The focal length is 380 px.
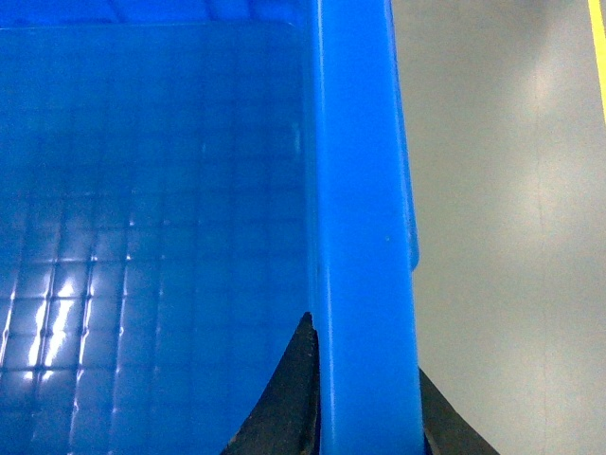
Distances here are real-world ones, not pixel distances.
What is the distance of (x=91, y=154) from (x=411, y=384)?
24.9cm

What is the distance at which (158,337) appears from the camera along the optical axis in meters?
0.21

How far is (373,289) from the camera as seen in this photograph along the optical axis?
0.218 feet

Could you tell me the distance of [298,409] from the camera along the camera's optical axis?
62 millimetres

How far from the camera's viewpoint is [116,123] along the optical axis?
24.5 cm

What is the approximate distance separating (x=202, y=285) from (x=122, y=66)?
0.520 ft

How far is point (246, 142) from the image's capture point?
0.24m

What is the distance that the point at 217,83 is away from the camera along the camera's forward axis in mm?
248

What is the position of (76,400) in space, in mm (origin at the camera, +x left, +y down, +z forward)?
(129, 91, 208)

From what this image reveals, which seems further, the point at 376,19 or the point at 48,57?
the point at 48,57

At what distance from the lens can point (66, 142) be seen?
0.24 meters

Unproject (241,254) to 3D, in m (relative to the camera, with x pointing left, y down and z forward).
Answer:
(0.040, 0.011, 0.224)

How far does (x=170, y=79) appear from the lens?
0.819 feet

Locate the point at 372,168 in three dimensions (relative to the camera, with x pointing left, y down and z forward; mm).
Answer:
(-11, -12, 70)

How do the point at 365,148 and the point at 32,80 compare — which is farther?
the point at 32,80

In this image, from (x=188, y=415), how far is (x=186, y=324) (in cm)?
4.8

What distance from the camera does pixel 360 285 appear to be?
0.07 meters

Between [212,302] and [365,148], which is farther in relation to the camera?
[212,302]

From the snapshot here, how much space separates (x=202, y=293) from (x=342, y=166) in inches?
6.73

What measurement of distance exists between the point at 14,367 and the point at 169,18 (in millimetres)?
236

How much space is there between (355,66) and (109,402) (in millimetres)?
218
